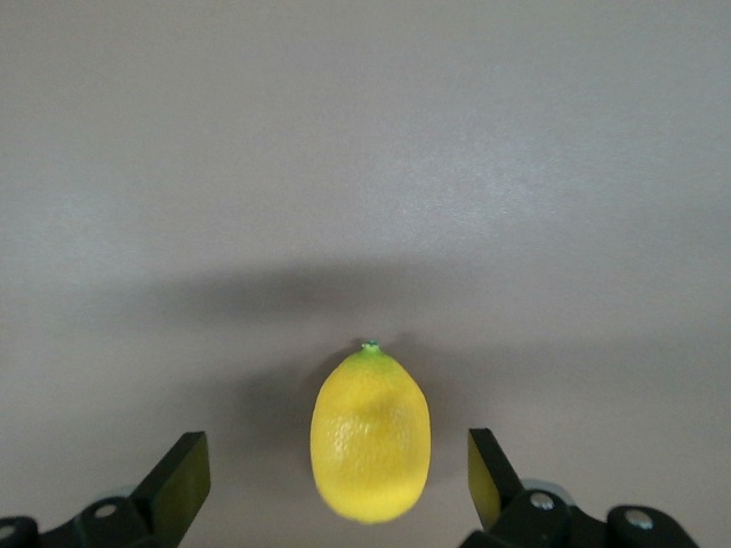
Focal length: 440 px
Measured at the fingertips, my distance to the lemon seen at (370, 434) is 4.0 cm.
